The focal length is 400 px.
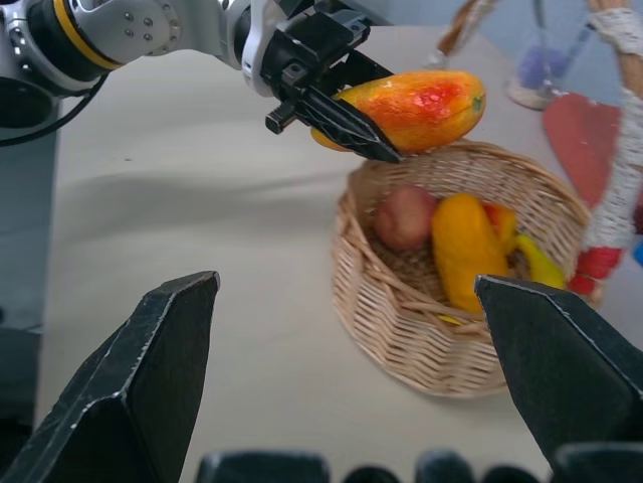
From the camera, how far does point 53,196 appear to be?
39.5 centimetres

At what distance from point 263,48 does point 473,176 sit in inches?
9.04

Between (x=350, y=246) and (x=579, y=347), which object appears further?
(x=350, y=246)

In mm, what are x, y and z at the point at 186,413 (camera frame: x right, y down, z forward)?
(-26, 34, 77)

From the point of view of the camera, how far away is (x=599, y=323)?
0.067m

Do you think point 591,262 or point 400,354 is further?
point 400,354

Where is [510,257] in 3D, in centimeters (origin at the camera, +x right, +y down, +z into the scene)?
(17.6, 1.4, 35.8)

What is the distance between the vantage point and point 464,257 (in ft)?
1.033

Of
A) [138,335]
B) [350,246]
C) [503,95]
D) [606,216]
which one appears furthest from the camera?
[503,95]

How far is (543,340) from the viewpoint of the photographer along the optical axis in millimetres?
75

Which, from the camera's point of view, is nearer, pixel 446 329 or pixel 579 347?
pixel 579 347

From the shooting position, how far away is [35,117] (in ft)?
0.956

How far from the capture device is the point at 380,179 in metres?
0.347

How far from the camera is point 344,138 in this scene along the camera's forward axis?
0.779 ft

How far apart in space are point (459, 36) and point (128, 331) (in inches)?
10.28

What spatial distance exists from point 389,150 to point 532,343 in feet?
0.576

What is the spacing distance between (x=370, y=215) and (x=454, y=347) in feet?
0.495

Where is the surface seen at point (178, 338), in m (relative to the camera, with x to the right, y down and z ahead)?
(-0.026, 0.018, 0.073)

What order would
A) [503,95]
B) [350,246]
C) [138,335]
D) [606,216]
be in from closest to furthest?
[138,335] < [606,216] < [350,246] < [503,95]

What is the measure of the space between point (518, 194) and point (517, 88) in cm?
40.5

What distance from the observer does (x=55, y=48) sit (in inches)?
10.13

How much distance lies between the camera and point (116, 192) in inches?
16.00
